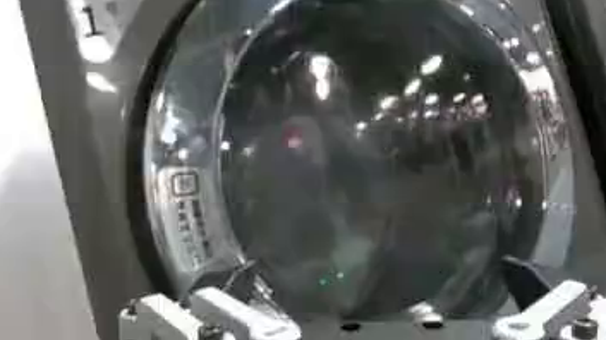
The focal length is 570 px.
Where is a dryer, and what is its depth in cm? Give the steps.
Pixel: (316, 127)
Endpoints: (50, 124), (538, 3)
Size in the image = √((538 − 50)² + (124 − 3)²) = 503 px
True size ≈ 65.6 cm
Distance = focal length × true size ÷ size in the image = 570 × 65.6 ÷ 503 = 74.3 cm
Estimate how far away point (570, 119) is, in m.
0.83
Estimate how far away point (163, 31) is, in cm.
61.0
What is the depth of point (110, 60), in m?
0.59
